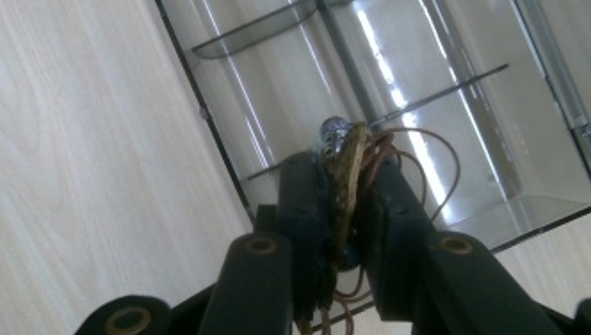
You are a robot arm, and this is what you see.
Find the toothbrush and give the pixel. No toothbrush in view.
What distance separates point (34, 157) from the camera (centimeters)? 18.8
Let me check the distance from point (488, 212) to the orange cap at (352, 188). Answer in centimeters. Can't see any orange cap.
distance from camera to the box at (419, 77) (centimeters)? 18.3
